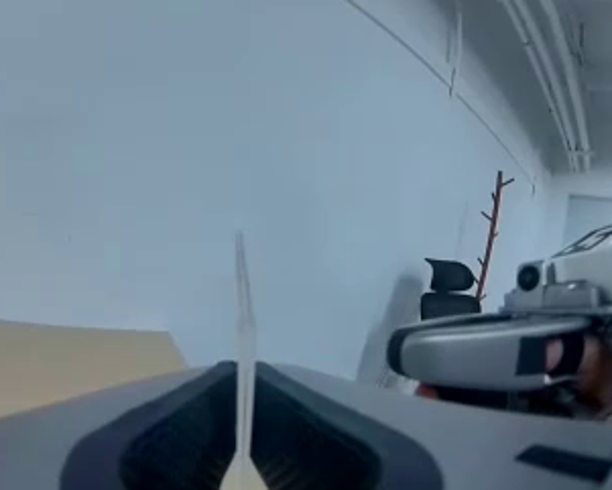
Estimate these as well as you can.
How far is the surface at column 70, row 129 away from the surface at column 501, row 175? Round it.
2.2 metres.
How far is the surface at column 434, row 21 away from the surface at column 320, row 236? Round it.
1.5 metres.
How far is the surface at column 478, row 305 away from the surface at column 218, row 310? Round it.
1.4 metres.
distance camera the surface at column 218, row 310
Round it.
1.0 metres.
